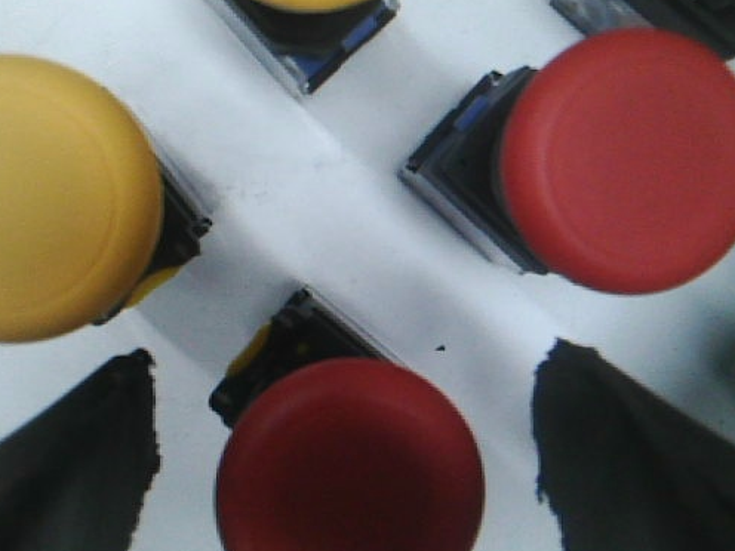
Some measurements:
- Say the depth of pixel (183, 200).
a) 0.243 m
b) 0.137 m
c) 0.432 m
d) 0.766 m
- b
- Is the gap between the camera and pixel (669, 154) smaller than 0.23 m?
a) Yes
b) No
- a
- Who's farther from the camera here, pixel (712, 249) or pixel (722, 308)?
a) pixel (712, 249)
b) pixel (722, 308)
- b
- Please estimate how far pixel (86, 206) lies from pixel (712, 249).
a) 0.158 m
b) 0.087 m
- b
- depth of pixel (283, 462)
a) 0.245 m
b) 0.103 m
c) 0.159 m
- b
- Length of the straight line joining pixel (283, 462) and pixel (669, 154)?
a) 0.039 m
b) 0.070 m
- b
- How far does the camera sit from pixel (540, 99)?
a) 0.022 m
b) 0.219 m
c) 0.103 m
d) 0.048 m
- c
- what is distance of pixel (86, 206) to the camera
a) 0.056 m
b) 0.156 m
c) 0.093 m
d) 0.033 m
- c
